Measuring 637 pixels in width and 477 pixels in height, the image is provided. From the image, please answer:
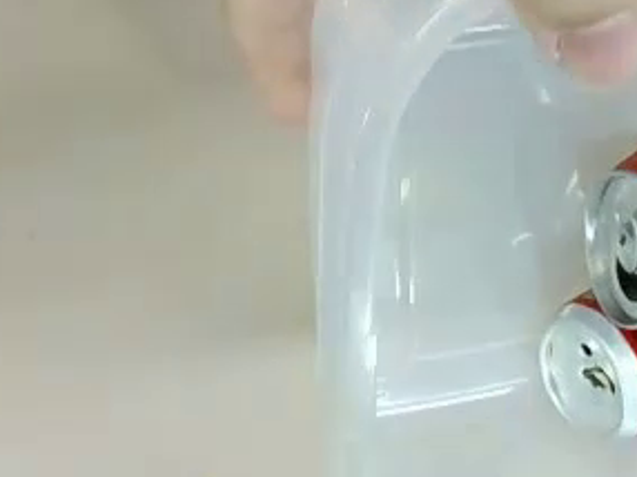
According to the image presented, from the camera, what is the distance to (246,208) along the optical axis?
362 mm

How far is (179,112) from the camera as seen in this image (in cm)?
33.6

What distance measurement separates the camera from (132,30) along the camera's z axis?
12.50 inches

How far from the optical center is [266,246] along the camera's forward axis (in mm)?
372

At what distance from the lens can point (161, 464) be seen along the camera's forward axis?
1.327 ft

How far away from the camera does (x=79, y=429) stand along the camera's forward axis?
0.383 meters

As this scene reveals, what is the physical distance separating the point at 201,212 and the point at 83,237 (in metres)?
0.054

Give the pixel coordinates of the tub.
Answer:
[439,357]

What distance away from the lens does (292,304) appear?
38.8 cm

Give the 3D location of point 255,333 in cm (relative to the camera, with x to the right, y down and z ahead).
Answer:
(-3.1, 4.5, 38.9)

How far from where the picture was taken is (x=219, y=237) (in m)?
0.364

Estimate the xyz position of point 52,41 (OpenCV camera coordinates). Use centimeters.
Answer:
(-10.8, -8.1, 31.0)
